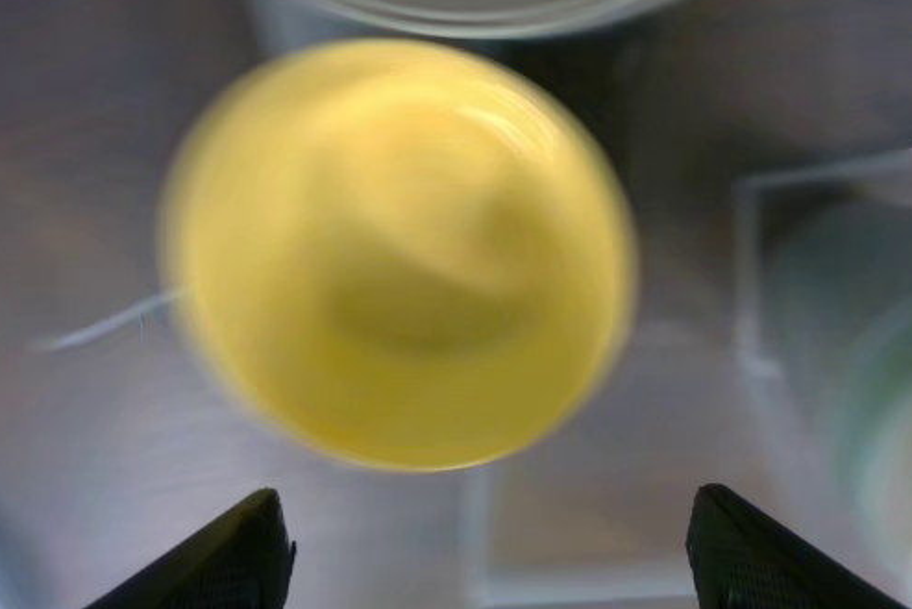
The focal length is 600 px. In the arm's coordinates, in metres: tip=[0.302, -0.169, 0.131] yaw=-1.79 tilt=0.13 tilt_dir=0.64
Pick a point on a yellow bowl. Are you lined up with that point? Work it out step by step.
Yellow bowl: pixel (396, 243)
Going straight down, the gripper lands at: (523, 297)
Offset right in the image ≈ -0.040 m
Offset up in the image ≈ 0.016 m
Image right, in the arm's axes = (cos(yaw), sin(yaw)) = (cos(-1.79), sin(-1.79)) = (-0.217, -0.976)
Image up, in the arm's axes = (-sin(yaw), cos(yaw)) = (0.976, -0.217)
Move = offset right * image right + offset up * image up = -0.040 * (-0.217, -0.976) + 0.016 * (0.976, -0.217) = (0.024, 0.036) m
Target = tip + move = (0.302, -0.169) + (0.024, 0.036) = (0.326, -0.133) m
Distance to move = sqrt(0.024^2 + 0.036^2) = 0.043 m
Lined up (within 0.02 m)? 0.043 >= 0.02, so no
